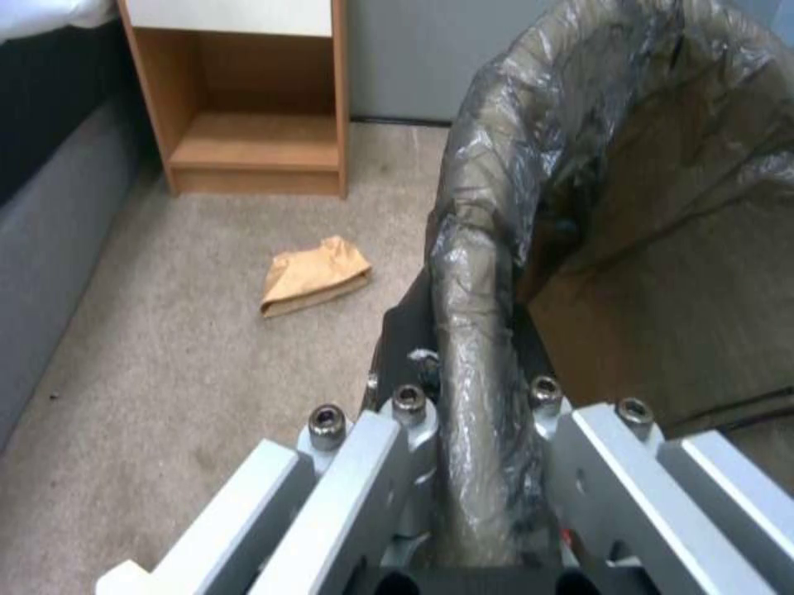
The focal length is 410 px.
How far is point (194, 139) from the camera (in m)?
0.910
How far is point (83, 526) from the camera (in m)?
0.498
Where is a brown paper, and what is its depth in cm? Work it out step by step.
Location: (310, 278)
Opposite edges: (264, 290), (363, 257)
Apparent size = sqrt((363 - 264)**2 + (290 - 257)**2) = 104 px
Real size ~ 17.7 cm
Depth = focal length * real size / apparent size = 410 * 17.7 / 104 = 69.8 cm
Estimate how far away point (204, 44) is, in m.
1.014
